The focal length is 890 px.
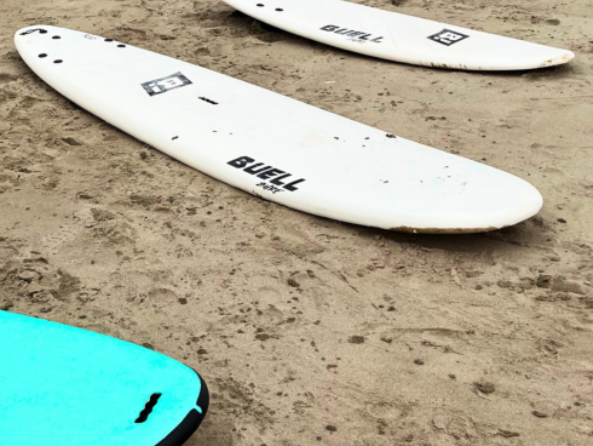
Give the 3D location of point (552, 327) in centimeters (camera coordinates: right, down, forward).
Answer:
(58, 23, 220)

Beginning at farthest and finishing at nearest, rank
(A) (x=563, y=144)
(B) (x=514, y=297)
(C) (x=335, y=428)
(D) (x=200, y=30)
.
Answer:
(D) (x=200, y=30)
(A) (x=563, y=144)
(B) (x=514, y=297)
(C) (x=335, y=428)

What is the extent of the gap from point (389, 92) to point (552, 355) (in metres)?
1.38

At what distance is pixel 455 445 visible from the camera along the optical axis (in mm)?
1871

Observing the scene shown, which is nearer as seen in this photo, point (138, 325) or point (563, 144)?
point (138, 325)

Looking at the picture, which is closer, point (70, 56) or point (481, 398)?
point (481, 398)

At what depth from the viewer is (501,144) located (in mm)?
2947

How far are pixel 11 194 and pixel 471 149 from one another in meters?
1.44

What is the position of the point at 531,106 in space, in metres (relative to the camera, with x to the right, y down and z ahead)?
(0.79, -0.41, 3.17)

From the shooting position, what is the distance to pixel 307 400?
1.94 m

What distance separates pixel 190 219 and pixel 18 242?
1.58ft

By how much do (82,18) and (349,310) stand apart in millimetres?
2105

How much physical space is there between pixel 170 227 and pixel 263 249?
0.27m

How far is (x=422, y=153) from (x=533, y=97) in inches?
27.0

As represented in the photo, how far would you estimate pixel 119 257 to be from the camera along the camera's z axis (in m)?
2.33

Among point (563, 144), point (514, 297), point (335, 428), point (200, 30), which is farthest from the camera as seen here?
point (200, 30)

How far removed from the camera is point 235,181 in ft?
8.70

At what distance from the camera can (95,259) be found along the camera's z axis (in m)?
2.31

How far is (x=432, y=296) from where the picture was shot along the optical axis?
7.48 feet

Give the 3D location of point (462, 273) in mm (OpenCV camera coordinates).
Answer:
(412, 119, 2376)

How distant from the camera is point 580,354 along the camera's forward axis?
2.13 meters

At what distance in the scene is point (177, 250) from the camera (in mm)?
2384

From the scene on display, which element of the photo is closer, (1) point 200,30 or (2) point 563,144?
(2) point 563,144
